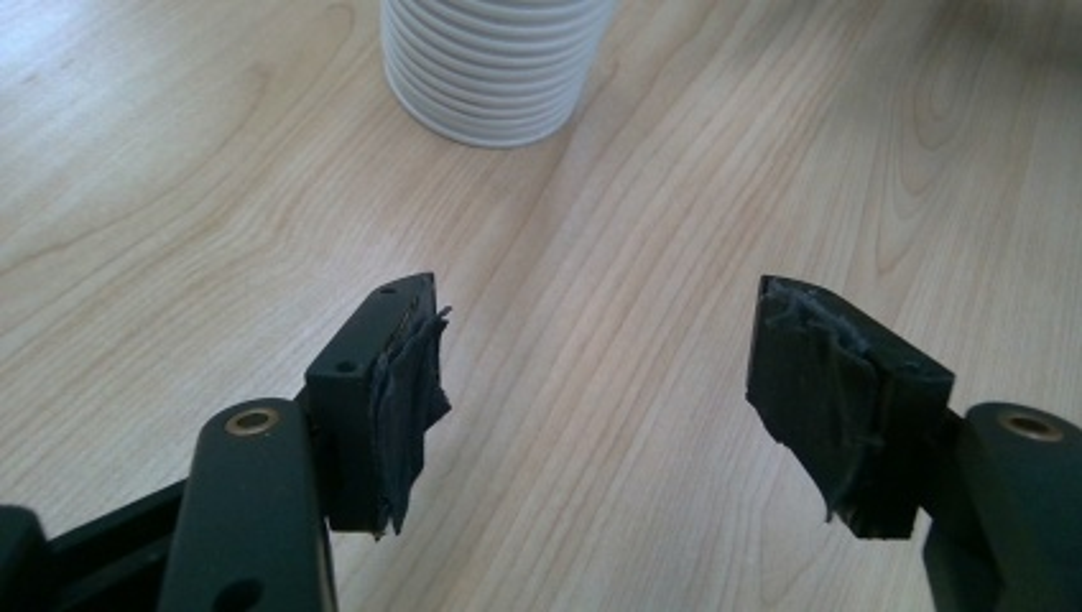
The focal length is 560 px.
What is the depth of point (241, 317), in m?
0.155
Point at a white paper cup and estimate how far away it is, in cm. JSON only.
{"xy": [486, 57], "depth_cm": 15.7}
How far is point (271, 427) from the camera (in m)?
0.067
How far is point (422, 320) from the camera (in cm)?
9.3
